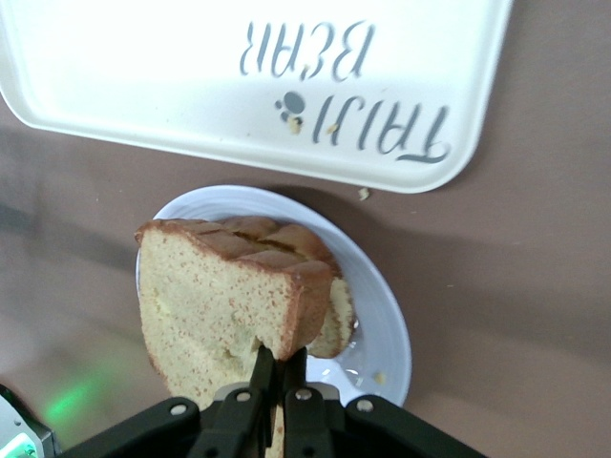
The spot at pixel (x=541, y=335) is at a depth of 8.5 inches.
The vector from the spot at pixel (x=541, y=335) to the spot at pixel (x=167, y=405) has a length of 8.3 inches.
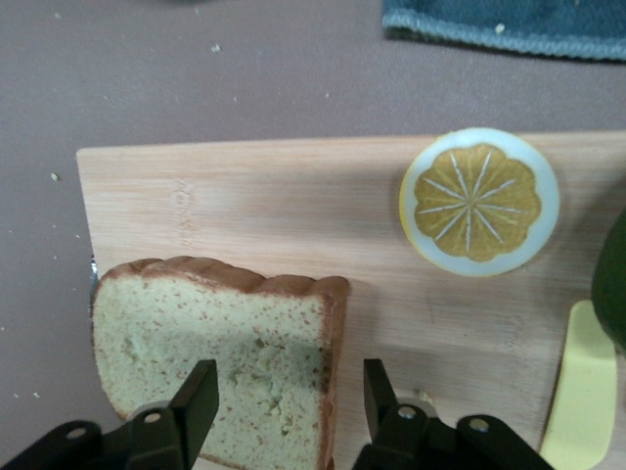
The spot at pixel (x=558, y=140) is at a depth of 5.4 inches.
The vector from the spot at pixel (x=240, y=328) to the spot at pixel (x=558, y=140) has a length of 6.1 inches.
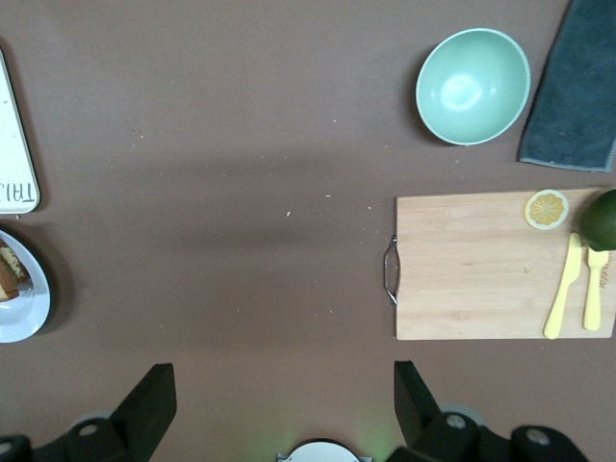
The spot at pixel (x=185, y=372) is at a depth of 26.5 inches.
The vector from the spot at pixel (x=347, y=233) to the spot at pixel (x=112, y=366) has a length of 19.8 inches.
